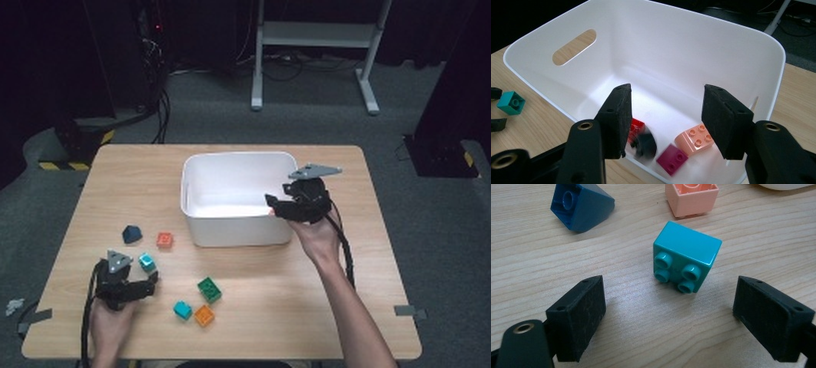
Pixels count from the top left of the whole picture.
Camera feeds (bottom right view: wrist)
[request] how wide would u say the teal block at (686,260) is
I need it in metres. Number only.
[reply] 0.031
[request] what is distance of the teal block at (686,260) to the camera
I need it in metres. Number only.
[reply] 0.085
